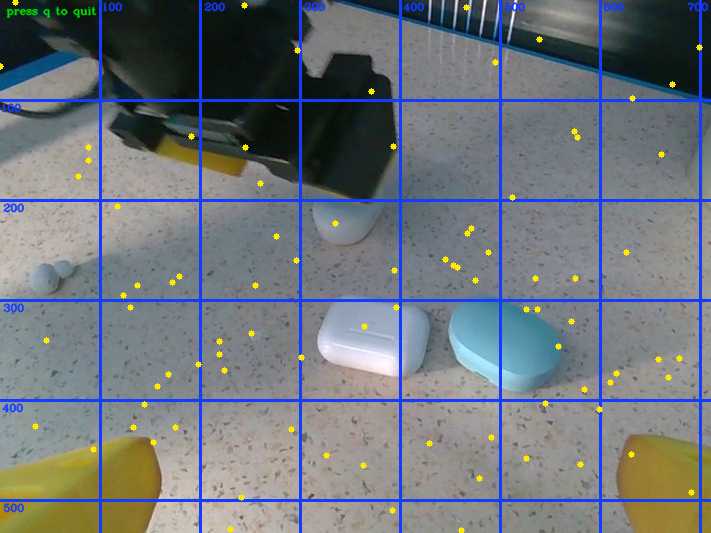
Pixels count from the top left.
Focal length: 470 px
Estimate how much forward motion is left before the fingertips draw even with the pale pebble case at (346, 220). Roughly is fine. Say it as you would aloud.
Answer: Two hundred thirty-six millimetres.
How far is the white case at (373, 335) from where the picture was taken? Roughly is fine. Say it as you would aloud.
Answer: Two hundred forty-nine millimetres.
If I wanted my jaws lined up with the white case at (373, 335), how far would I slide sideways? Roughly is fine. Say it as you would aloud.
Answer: Left: six millimetres.
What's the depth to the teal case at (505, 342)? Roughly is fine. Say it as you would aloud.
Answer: Two hundred thirty-seven millimetres.
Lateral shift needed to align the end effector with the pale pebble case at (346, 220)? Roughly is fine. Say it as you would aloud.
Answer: Left: twenty-six millimetres.
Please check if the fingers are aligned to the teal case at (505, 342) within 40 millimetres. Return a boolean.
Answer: False
